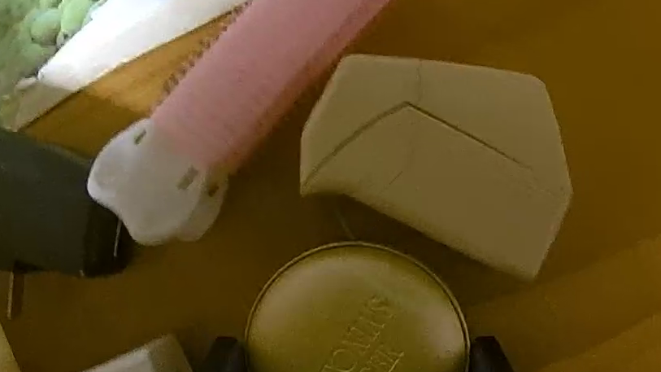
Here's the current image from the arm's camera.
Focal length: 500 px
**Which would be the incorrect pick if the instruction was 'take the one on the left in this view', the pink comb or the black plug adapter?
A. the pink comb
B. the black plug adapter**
A

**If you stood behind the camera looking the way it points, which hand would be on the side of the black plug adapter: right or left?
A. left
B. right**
A

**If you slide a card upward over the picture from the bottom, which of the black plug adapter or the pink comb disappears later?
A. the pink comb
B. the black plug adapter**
A

